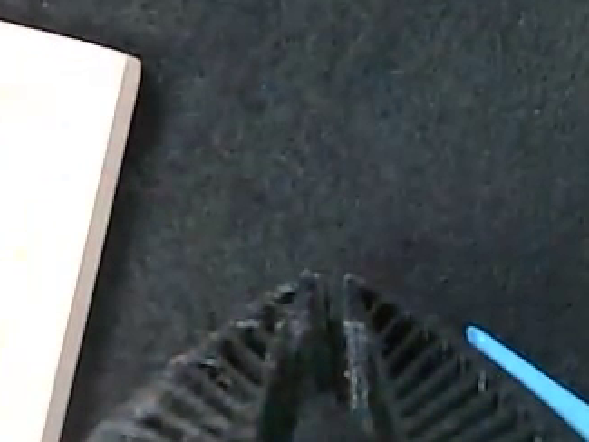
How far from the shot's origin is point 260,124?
139mm

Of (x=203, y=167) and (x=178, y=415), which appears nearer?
(x=178, y=415)

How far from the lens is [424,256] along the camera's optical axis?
13.7 centimetres

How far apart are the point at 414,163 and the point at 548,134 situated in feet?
0.076

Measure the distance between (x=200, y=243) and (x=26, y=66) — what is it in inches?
1.56

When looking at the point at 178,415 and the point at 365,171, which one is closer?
the point at 178,415

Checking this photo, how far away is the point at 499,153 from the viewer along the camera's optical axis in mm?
134

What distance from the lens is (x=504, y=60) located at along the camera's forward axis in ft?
0.438

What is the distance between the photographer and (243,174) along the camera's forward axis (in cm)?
13.9

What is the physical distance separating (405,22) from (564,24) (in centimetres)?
2.7

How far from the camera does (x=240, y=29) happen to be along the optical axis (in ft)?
0.453

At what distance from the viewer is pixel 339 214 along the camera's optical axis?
0.452 feet

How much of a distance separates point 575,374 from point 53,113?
97mm

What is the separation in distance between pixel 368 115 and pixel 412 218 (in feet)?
0.062

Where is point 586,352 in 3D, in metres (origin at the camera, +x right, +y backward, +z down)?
(0.049, -0.135, 0.022)

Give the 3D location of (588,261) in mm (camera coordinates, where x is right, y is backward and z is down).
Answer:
(49, -134, 7)

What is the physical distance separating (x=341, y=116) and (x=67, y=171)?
4.5 cm

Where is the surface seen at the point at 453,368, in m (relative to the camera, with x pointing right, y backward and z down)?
(0.021, -0.106, 0.019)

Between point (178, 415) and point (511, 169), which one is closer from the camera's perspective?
point (178, 415)

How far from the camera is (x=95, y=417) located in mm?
144

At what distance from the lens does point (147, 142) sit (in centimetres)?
14.1
